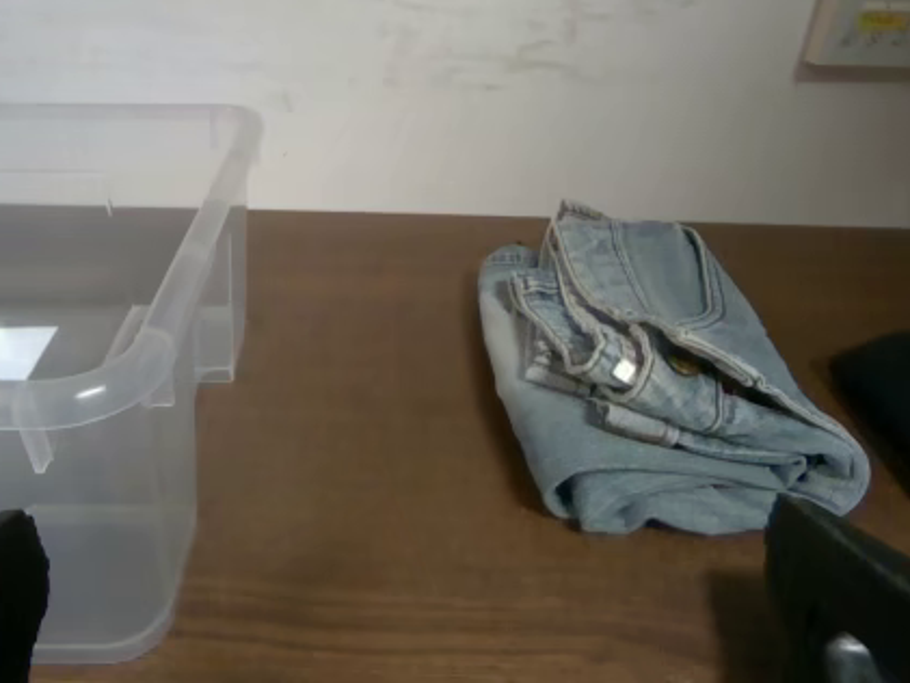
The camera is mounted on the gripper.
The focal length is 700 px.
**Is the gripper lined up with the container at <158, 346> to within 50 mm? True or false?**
False

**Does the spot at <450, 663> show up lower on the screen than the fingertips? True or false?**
True

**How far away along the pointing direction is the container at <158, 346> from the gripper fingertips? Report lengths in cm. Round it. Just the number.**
10

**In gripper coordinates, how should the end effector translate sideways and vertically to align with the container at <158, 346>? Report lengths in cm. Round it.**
left 6, down 3

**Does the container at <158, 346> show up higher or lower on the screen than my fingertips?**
Higher

